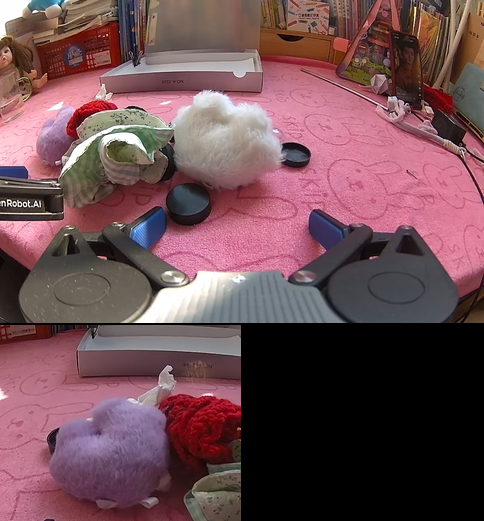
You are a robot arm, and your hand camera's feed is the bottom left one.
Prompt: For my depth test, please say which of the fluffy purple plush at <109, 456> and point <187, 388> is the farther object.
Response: point <187, 388>

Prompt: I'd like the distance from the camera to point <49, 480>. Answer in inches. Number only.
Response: 7.6

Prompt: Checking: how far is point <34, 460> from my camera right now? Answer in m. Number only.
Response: 0.211

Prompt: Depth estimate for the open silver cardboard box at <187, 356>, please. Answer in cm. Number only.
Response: 32.8

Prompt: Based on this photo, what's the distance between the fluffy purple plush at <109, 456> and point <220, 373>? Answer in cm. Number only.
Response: 23.7

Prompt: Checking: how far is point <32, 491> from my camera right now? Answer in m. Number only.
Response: 0.183

